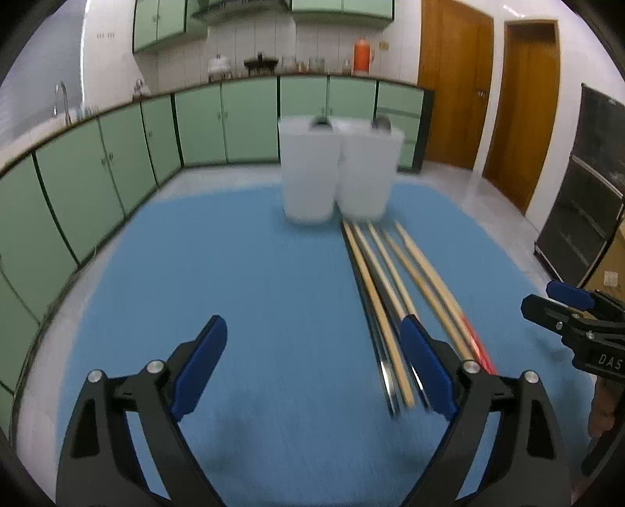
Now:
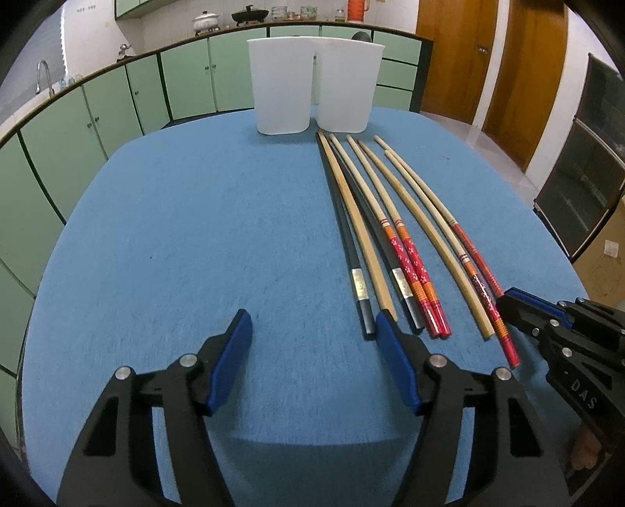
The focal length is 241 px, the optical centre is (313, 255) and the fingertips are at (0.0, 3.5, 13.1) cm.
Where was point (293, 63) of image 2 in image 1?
[321, 155]
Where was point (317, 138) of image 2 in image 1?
[342, 228]
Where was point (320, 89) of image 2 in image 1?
[344, 177]
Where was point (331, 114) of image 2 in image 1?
[353, 200]
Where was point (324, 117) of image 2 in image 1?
[347, 204]
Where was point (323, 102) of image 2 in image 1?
[346, 189]
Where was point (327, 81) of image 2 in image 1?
[350, 171]
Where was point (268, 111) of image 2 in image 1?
[297, 199]
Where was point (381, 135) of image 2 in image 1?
[399, 221]
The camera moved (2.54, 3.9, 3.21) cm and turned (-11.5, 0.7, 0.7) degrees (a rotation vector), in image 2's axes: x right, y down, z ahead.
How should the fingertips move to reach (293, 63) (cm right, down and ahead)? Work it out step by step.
Same point in image 1: (321, 155)
Lens distortion: too large to triangulate
Estimated depth ≈ 18.9 cm
Right of the camera ≈ -2.1 cm
Down from the camera ≈ -19.9 cm
From the fingertips = (right, down, depth) − fingertips = (-2.1, -19.9, 18.9) − (0.0, 3.5, 13.1) = (-2.1, -23.4, 5.8) cm
Is that point where the fingertips would close? no
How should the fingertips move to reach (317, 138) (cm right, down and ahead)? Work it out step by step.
Same point in image 1: (342, 228)
Lens distortion: too large to triangulate
Estimated depth ≈ 25.2 cm
Right of the camera ≈ 0.4 cm
Down from the camera ≈ -13.4 cm
From the fingertips = (right, down, depth) − fingertips = (0.4, -13.4, 25.2) − (0.0, 3.5, 13.1) = (0.4, -16.9, 12.1) cm
Is that point where the fingertips would close? no
